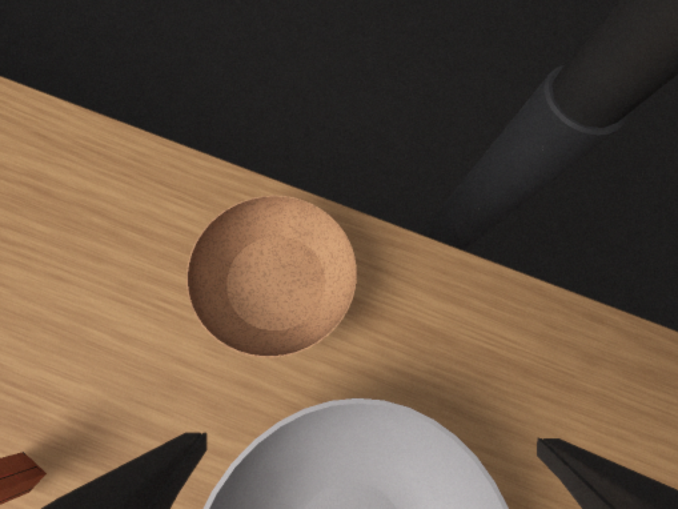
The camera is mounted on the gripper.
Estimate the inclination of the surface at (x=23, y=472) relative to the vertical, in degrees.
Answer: 0°.
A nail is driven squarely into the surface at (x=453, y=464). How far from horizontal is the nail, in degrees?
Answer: 34°.
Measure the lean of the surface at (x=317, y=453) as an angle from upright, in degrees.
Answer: 56°.
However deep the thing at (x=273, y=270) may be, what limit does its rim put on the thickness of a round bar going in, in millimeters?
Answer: 120 millimetres.
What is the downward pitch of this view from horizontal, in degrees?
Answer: 71°.
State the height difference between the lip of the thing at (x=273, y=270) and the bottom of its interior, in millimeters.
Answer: 32 millimetres.
